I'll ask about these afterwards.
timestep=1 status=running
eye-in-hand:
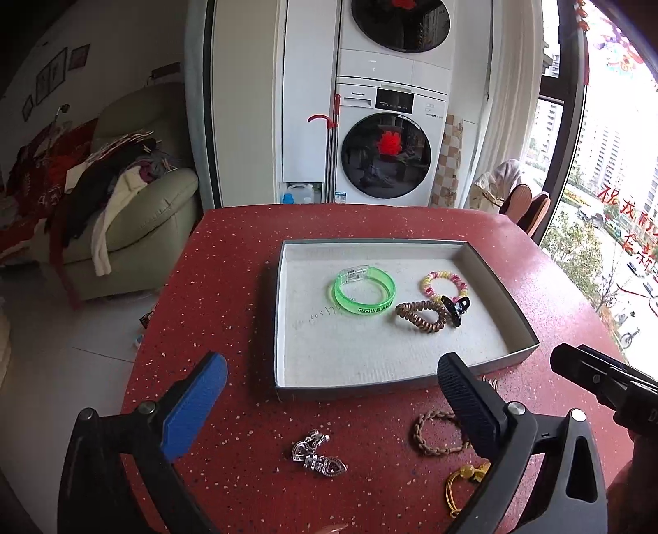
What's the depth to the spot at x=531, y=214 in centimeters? 83.1 cm.
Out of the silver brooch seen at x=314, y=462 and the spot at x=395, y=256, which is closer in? The silver brooch seen at x=314, y=462.
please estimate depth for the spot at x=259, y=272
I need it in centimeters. 34.3 cm.
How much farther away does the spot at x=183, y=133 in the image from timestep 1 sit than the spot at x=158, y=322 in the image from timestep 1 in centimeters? 72.5 cm.
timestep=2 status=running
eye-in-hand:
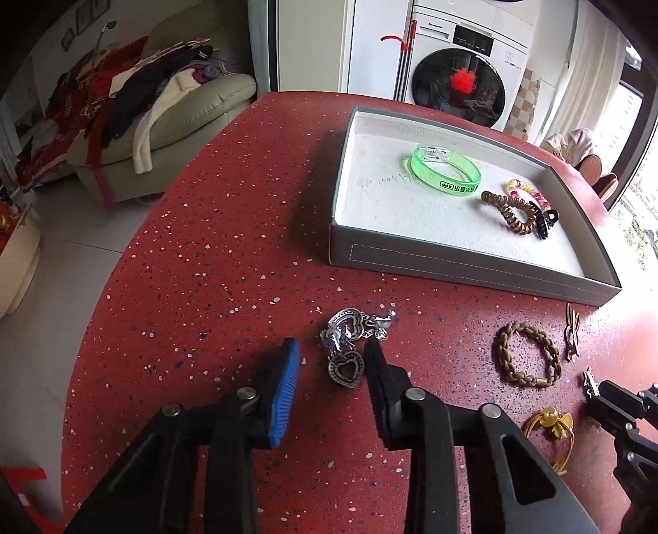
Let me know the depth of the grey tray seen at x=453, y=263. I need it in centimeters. 14.0 cm.
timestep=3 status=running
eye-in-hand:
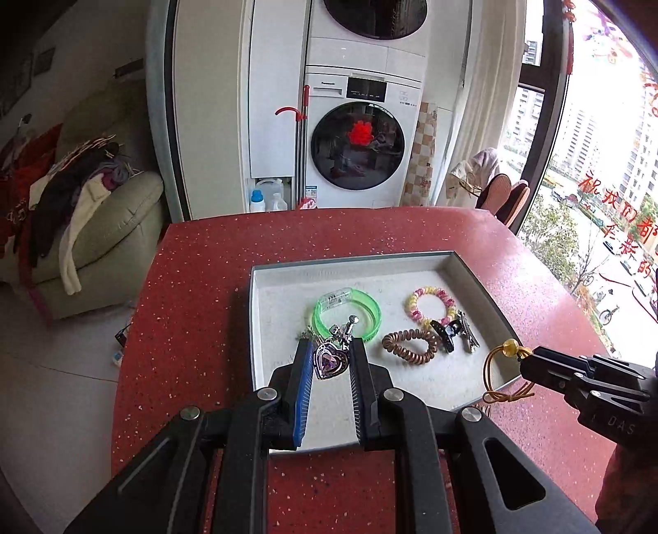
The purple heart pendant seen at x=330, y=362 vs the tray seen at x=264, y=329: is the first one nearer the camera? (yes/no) Yes.
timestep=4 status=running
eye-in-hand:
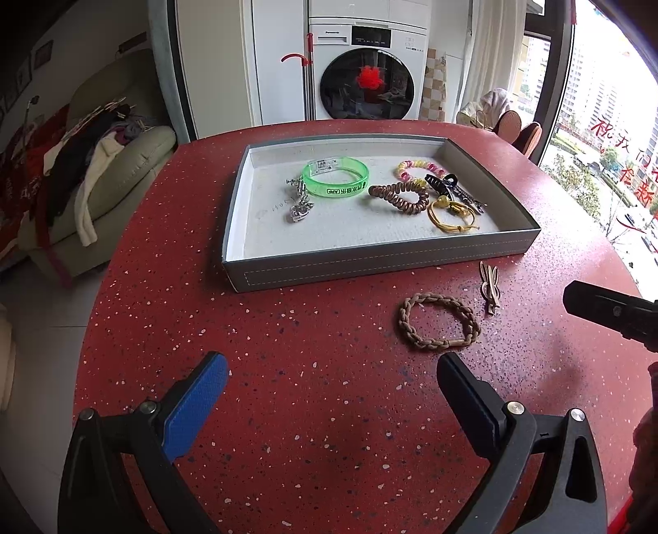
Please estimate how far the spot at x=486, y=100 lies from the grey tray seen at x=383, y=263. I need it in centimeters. 117.0 cm.
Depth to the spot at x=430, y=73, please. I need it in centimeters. 97.8 cm.
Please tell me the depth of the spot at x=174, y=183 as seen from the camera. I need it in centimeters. 30.9 cm.
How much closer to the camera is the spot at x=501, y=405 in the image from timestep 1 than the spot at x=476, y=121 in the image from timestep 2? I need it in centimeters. 90.3 cm.
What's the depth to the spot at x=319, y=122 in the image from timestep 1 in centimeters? 111.6 cm.
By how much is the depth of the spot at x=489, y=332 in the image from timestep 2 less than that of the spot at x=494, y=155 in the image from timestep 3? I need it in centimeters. 72.5 cm.
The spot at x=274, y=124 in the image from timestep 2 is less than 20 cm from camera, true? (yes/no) No.
